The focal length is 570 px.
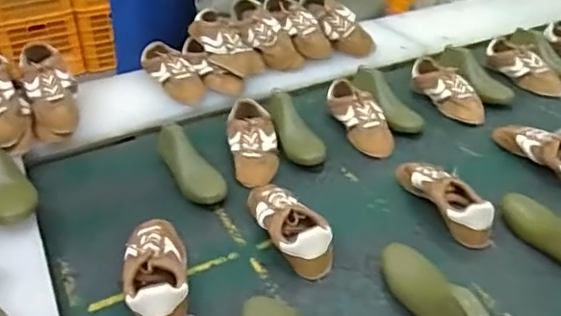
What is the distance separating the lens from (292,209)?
3.034 ft

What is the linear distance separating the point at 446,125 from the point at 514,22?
0.643m

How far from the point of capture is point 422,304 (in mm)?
800

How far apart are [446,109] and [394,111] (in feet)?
0.497

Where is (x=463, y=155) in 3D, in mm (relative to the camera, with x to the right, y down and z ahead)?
(359, -6, 1126)

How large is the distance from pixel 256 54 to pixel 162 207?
50.8 cm

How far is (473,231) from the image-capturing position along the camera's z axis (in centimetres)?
94.2

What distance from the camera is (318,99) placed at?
4.499 ft

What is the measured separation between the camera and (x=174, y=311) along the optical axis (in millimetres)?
799

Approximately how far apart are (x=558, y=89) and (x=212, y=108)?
2.714 ft

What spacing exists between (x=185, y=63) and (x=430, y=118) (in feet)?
1.890

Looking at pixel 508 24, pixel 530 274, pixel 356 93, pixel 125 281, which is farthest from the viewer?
pixel 508 24

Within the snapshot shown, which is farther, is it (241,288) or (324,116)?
(324,116)

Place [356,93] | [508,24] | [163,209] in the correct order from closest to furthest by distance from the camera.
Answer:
1. [163,209]
2. [356,93]
3. [508,24]

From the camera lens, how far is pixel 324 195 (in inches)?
41.32

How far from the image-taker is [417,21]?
5.537 feet

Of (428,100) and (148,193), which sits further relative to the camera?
(428,100)

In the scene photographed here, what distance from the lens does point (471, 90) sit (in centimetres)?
128.9

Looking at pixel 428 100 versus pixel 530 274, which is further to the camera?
pixel 428 100

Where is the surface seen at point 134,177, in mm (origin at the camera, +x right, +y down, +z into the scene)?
(-274, 36, 1068)

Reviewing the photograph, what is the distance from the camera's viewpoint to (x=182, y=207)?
101.7 centimetres

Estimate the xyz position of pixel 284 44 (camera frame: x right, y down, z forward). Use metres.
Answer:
(0.009, -0.278, 1.384)

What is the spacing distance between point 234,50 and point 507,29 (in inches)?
33.65
